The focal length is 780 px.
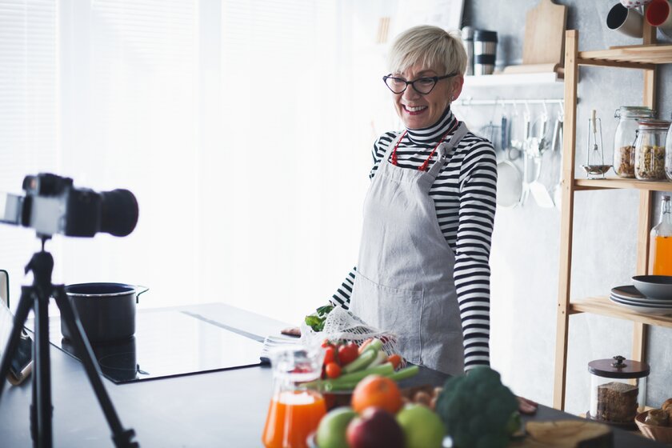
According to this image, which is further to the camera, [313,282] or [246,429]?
[313,282]

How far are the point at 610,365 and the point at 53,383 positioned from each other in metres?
1.92

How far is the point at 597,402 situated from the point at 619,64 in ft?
4.01

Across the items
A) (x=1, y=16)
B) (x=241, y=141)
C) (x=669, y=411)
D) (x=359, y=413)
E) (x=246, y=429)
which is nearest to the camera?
(x=359, y=413)

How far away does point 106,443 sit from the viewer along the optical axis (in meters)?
1.31

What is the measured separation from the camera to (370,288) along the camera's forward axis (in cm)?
221

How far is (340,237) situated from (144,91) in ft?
4.42

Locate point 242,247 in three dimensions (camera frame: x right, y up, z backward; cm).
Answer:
(-49, -12, -404)

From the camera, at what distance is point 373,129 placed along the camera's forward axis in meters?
4.33

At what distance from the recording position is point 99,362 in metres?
1.83

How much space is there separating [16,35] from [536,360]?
2.70m

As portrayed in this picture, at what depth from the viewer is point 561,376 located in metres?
2.87

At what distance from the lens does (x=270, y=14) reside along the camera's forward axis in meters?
4.04

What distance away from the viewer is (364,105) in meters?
4.36

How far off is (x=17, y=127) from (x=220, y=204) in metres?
1.03

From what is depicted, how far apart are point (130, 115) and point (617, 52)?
7.07 feet

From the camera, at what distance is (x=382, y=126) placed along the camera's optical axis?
4324 millimetres

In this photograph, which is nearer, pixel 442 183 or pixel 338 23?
pixel 442 183

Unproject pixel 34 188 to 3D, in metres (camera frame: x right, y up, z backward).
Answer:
(-0.43, 0.05, -1.12)

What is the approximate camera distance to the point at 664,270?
8.88 ft

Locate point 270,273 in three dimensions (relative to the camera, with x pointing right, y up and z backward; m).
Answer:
(-0.35, -0.26, -4.15)

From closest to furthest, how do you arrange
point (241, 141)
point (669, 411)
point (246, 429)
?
point (246, 429) → point (669, 411) → point (241, 141)

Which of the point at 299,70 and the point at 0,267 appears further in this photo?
the point at 299,70
